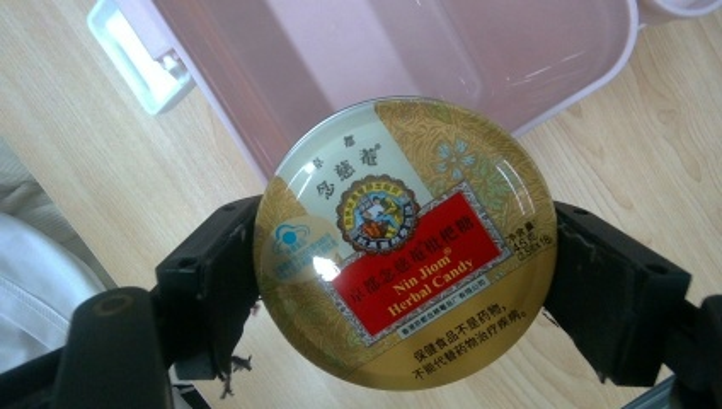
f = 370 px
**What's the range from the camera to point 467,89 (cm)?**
About 26.3 cm.

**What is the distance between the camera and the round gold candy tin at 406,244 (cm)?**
About 7.8 cm.

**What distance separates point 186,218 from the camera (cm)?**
About 26.0 cm.

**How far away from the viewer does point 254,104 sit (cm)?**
About 25.1 cm.

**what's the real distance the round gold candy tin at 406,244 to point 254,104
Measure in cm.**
About 20.5 cm.

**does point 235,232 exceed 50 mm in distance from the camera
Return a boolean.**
True

